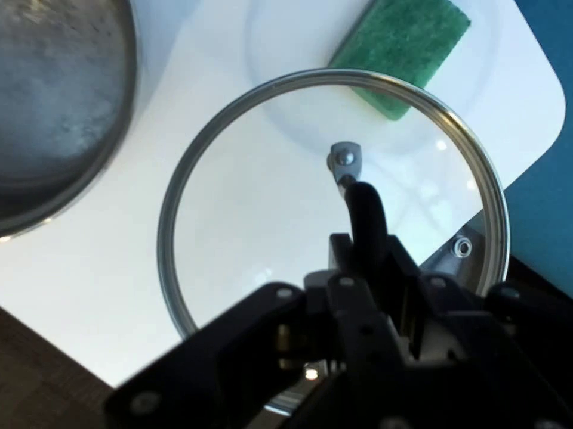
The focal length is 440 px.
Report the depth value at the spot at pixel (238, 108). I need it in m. approx. 0.205 m
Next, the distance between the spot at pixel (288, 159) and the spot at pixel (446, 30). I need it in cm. approx. 13.6 cm
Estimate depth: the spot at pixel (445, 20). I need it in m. approx. 0.293 m
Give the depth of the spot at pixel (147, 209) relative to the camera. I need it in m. approx. 0.306 m
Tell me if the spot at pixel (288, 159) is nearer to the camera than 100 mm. no
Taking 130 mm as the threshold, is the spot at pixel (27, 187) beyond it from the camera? yes
